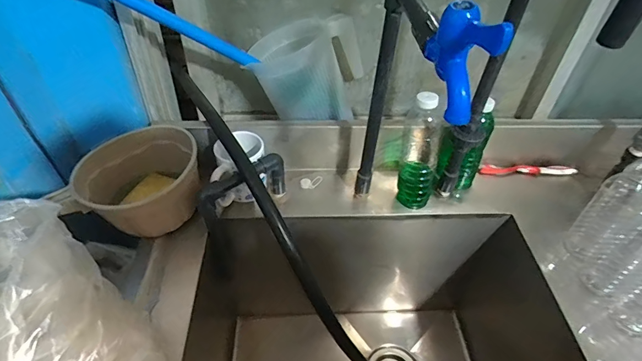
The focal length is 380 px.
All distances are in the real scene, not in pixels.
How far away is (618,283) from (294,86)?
0.569 m

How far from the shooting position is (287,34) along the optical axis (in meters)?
0.690

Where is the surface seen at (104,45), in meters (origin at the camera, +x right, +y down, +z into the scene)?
(-0.332, -0.207, 0.590)

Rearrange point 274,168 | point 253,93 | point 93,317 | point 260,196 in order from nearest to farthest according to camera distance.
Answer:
point 93,317 < point 260,196 < point 274,168 < point 253,93

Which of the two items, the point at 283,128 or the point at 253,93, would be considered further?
the point at 253,93

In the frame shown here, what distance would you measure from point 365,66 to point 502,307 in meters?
0.600

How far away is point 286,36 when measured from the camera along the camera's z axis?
0.692 metres

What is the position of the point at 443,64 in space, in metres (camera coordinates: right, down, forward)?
(0.099, -0.094, 0.309)

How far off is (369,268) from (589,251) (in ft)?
1.238

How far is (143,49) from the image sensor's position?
2.075 feet

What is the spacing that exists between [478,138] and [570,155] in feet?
0.893

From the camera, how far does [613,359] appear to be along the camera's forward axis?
49.9 cm

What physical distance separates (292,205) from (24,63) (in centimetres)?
45.8

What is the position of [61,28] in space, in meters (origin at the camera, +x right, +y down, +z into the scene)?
(-0.377, -0.221, 0.559)

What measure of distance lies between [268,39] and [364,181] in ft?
1.033

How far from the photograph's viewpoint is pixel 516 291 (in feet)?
2.667

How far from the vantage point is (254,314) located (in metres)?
0.883

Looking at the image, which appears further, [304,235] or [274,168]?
[304,235]

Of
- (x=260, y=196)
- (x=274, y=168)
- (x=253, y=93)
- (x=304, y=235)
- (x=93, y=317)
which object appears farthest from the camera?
(x=253, y=93)

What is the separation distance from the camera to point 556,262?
0.619 meters

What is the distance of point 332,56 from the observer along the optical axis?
64.6cm

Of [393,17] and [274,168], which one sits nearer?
[393,17]

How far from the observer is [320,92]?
663 millimetres
